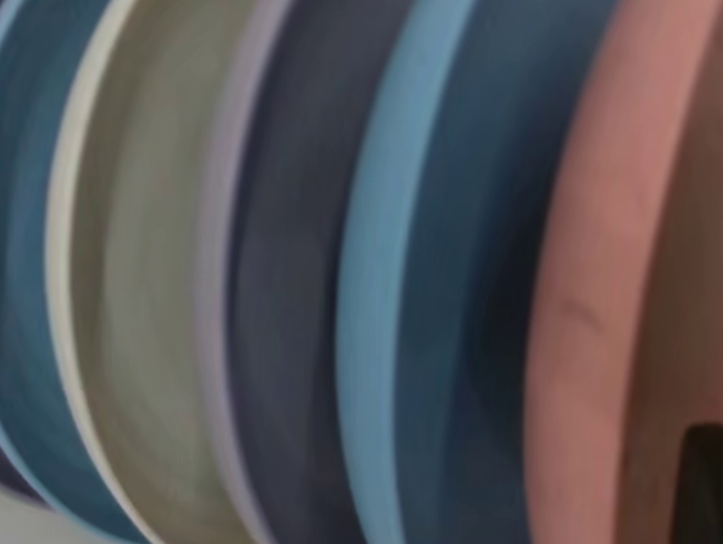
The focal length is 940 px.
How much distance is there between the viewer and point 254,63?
0.568 feet

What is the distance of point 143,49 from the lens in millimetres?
198

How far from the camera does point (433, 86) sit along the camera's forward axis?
148mm

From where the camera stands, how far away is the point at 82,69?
0.645ft

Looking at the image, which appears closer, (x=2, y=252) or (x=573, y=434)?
(x=573, y=434)

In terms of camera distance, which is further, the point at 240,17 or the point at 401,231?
the point at 240,17

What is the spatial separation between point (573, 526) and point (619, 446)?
1.7cm

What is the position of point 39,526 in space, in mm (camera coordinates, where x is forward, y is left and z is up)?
(361, 120, -95)

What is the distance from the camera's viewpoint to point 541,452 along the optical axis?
0.459ft

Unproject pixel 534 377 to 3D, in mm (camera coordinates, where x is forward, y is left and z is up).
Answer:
(139, -26, -16)

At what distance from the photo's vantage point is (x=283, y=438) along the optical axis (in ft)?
0.628

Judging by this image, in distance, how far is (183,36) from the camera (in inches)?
8.07

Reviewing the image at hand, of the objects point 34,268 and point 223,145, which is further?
point 34,268

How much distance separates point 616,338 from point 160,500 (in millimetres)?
126

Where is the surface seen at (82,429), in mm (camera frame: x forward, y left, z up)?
(201, 58, -33)

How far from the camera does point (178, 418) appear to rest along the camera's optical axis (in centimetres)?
22.3

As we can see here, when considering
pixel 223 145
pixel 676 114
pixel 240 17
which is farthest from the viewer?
pixel 240 17

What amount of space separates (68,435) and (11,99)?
80 mm

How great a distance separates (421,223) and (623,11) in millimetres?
46

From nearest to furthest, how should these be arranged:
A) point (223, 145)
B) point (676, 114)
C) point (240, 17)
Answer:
point (676, 114)
point (223, 145)
point (240, 17)

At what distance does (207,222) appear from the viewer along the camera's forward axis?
176mm

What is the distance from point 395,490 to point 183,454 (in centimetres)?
8.0

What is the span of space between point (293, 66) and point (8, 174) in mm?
79
